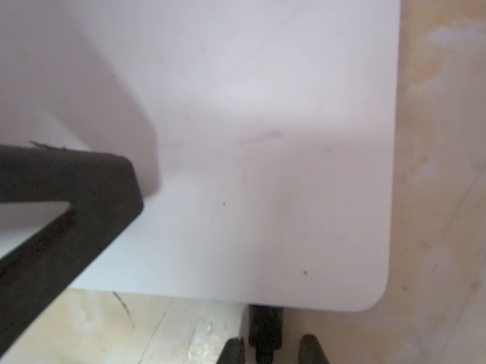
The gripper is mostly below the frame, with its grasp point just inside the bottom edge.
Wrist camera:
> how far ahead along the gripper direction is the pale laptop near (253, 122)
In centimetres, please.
1.9 centimeters
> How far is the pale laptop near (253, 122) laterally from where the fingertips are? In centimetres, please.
0.5 centimeters to the left
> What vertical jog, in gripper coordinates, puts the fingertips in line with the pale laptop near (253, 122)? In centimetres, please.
6.9 centimeters up
